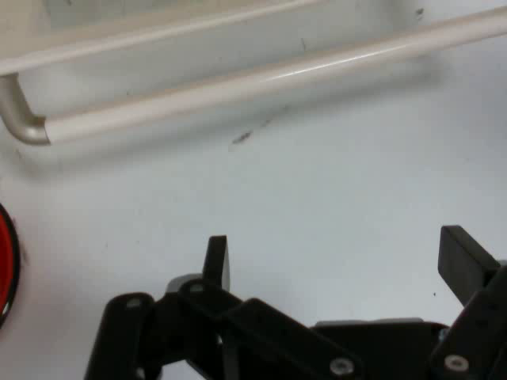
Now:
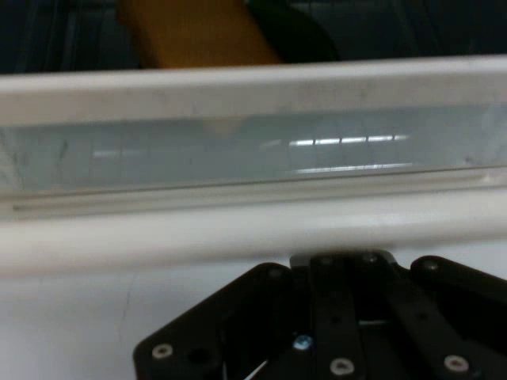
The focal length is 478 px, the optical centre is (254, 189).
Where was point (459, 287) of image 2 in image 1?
out of view
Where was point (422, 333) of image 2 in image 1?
on the gripper
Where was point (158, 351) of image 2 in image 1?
on the gripper
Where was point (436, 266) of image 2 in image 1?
out of view
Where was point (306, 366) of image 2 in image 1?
on the gripper
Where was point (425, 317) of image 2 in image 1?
on the gripper
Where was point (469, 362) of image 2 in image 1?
on the gripper
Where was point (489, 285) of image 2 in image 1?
out of view
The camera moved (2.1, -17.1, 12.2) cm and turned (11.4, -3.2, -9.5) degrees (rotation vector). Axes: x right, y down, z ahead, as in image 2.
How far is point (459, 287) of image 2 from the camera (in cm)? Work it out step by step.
Match in image 1: out of view, so can't triangulate
Depth ≈ 13.2 cm
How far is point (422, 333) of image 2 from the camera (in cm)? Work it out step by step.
Match in image 1: it moves with the camera, so can't triangulate
Depth ≈ 10.2 cm
